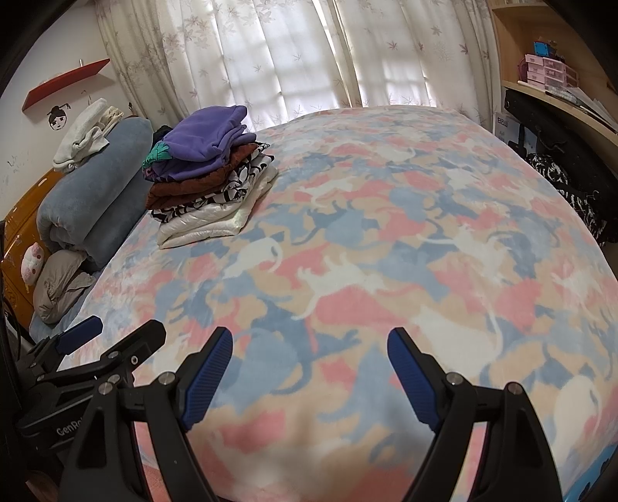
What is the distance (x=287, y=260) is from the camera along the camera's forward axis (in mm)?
368

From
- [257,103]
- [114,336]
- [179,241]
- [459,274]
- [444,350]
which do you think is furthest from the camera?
[257,103]

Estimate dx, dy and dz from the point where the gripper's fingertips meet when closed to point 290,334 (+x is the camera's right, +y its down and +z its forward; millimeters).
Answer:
(-24, 44, 139)

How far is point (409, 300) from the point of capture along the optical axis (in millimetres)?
270

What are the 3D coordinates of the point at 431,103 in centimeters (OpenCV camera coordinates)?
(72.0, -96.4, 101.9)

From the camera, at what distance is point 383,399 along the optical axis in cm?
18.9

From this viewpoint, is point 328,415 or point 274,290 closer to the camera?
point 328,415

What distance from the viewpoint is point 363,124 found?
83.9cm

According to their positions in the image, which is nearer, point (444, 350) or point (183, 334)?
point (444, 350)

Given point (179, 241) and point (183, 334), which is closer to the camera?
point (183, 334)

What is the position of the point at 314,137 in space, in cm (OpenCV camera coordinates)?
(1.7, -51.2, 84.4)

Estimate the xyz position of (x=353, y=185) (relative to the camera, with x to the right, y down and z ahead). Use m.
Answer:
(0.096, -0.177, 0.493)

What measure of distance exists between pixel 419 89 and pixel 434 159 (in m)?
0.89

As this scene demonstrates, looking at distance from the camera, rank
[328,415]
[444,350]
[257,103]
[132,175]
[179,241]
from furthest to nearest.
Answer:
[257,103] > [132,175] > [179,241] > [444,350] > [328,415]

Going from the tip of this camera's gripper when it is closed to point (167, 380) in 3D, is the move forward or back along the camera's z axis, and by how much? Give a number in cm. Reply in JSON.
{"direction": "back", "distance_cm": 5.7}

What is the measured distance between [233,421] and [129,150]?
100.6cm

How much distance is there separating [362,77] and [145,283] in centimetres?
139.6

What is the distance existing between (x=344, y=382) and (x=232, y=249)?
0.32 m

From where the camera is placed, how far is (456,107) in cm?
87.7

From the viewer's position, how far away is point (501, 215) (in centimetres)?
34.8

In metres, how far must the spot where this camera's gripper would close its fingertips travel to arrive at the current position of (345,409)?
0.12

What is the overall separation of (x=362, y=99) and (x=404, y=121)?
487 millimetres

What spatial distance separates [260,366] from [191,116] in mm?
603

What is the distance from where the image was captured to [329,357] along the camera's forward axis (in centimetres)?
23.6

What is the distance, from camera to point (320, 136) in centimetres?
83.2

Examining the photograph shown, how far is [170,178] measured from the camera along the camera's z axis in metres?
0.41

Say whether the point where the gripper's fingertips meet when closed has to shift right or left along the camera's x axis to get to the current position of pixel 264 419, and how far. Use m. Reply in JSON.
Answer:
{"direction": "left", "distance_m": 0.046}
